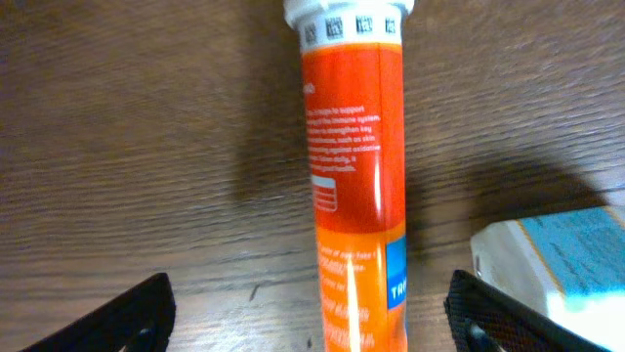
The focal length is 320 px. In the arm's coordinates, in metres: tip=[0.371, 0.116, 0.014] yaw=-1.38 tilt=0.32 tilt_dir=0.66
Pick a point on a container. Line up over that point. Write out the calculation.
Container: pixel (348, 29)
Spot straight below the gripper: (311, 284)
Gap right in the picture ≈ 0.010 m
Gap up in the picture ≈ 0.071 m
Picture right, in the arm's axes = (cos(yaw), sin(yaw)) = (cos(-1.38), sin(-1.38)) = (0.190, -0.982)
Picture up, in the arm's axes = (-sin(yaw), cos(yaw)) = (0.982, 0.190)
Move = gap right * picture right + gap up * picture up = 0.010 * (0.190, -0.982) + 0.071 * (0.982, 0.190) = (0.072, 0.004) m
Goal = tip + move = (0.371, 0.116) + (0.072, 0.004) = (0.443, 0.120) m
Distance to move = sqrt(0.072^2 + 0.004^2) = 0.072 m
Lined up before the move (within 0.02 m)? 0.072 >= 0.02, so no
